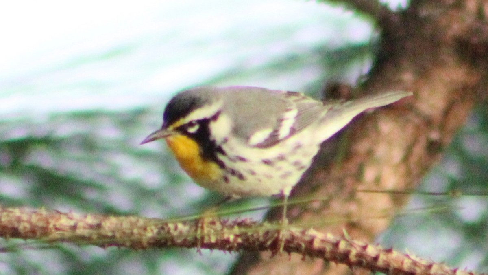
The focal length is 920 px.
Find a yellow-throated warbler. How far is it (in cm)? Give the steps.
Pixel: (254, 135)
Opposite edges: (141, 143), (410, 94)
Size in the image = sqrt((410 - 141)**2 + (143 - 94)**2) = 273 px
True size ~ 12.8 cm
Distance = focal length * true size / size in the image = 920 * 12.8 / 273 = 43.1 cm
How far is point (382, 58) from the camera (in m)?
0.41
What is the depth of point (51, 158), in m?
0.34
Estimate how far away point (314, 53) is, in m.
0.38
